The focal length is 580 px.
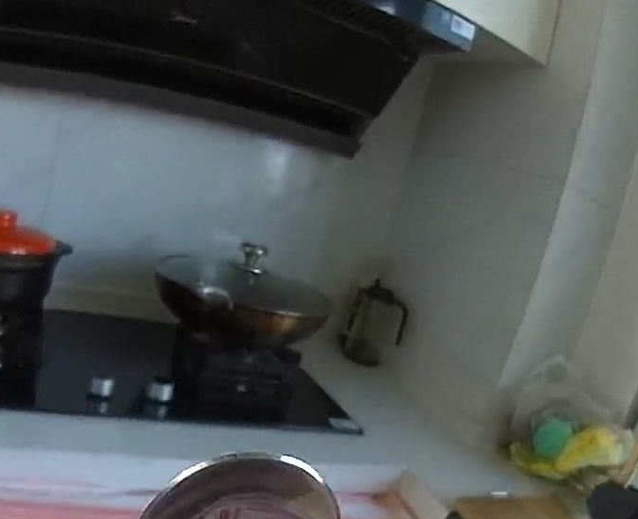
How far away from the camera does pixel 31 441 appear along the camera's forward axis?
0.61 metres

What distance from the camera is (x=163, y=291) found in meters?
0.94

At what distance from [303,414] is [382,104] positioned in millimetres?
646

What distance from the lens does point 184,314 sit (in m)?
0.92

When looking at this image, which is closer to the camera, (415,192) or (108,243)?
(108,243)

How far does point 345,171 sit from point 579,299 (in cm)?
59.1

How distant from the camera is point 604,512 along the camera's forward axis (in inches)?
7.57

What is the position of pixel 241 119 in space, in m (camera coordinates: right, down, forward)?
(-0.143, -0.281, 1.128)

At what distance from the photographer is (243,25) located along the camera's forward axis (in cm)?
99.0

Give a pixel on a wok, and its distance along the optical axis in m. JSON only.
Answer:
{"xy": [246, 301], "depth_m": 0.886}

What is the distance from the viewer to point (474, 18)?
0.96m

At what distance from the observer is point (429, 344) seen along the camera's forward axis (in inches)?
47.81

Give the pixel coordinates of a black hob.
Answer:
(105, 367)

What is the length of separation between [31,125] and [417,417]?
37.14 inches

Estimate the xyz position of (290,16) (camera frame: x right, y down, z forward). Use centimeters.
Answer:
(-3.6, -44.6, 99.8)

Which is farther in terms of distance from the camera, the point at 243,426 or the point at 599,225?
the point at 599,225

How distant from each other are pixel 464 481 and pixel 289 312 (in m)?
0.39

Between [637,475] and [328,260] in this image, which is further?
[328,260]

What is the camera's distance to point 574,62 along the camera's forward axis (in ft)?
3.26
